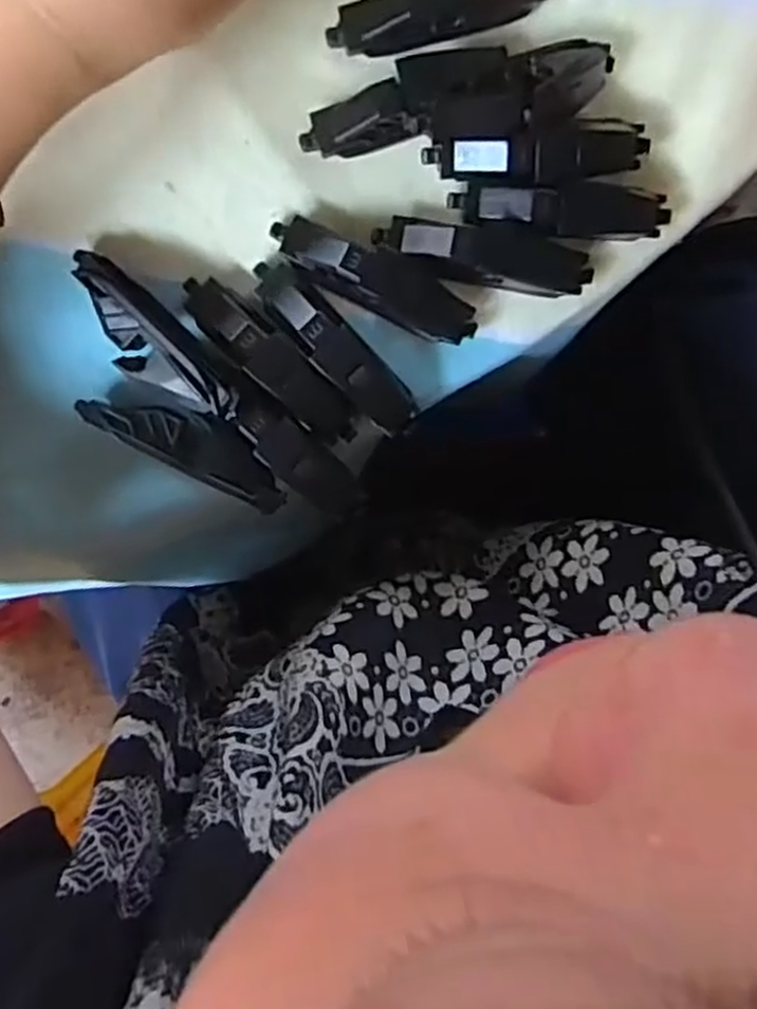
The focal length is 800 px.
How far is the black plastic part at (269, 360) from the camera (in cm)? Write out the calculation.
Endpoints: (186, 281), (352, 435)
Real span ≈ 8.3 cm
Apparent span = √((352 - 186)² + (435 - 281)²) = 226 px
Depth = focal length · real span / apparent span = 800 · 8.3 / 226 = 29.4 cm
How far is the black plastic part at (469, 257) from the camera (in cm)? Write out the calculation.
Endpoints: (372, 235), (593, 271)
Real span ≈ 8.3 cm
Apparent span = √((593 - 372)² + (271 - 235)²) = 224 px
Depth = focal length · real span / apparent span = 800 · 8.3 / 224 = 29.6 cm
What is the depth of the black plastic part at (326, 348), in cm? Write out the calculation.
Endpoints: (256, 265), (406, 425)
Real span ≈ 8.0 cm
Apparent span = √((406 - 256)² + (425 - 265)²) = 219 px
Depth = focal length · real span / apparent span = 800 · 8.0 / 219 = 29.2 cm
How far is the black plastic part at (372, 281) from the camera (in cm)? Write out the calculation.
Endpoints: (271, 224), (476, 329)
Real span ≈ 8.4 cm
Apparent span = √((476 - 271)² + (329 - 224)²) = 230 px
Depth = focal length · real span / apparent span = 800 · 8.4 / 230 = 29.2 cm
